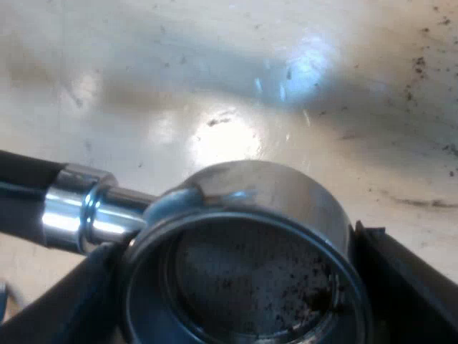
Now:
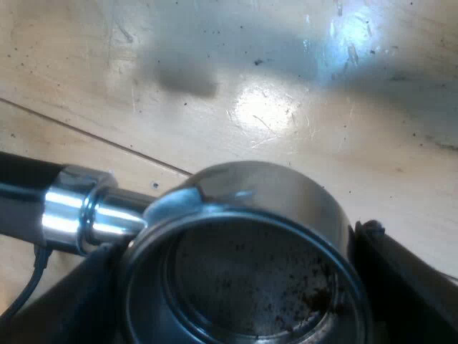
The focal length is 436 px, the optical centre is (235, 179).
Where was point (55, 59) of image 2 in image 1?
[1, 125]
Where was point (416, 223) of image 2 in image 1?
hidden
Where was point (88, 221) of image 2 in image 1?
moved
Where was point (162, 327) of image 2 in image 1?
on the gripper
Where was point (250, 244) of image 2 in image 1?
moved
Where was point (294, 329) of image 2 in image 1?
moved
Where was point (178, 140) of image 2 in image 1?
hidden
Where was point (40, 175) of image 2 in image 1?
on the gripper
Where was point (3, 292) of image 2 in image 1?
out of view
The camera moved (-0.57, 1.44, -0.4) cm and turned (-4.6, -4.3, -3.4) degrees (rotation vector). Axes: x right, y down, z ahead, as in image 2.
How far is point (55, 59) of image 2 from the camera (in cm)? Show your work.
Match in image 1: (1, 125)
Lens distortion: small
With the camera's turn undone = (1, 125) rotated by (4.6, 4.3, 3.4) degrees = (43, 79)
Parallax in y = 79 - 59 = 20 px
Pixels from centre = 79 - 179 = -100 px
Depth = (focal length · move down - pixels from centre · move ahead) / parallax = (436 · 1.44 - (-100) · (-0.4)) / 20 = (627.84 - 40) / 20 = 587.84 / 20 = 29.4 cm
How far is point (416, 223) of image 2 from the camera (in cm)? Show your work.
Match in image 1: hidden, so can't triangulate
Estimated depth ≈ 24.5 cm
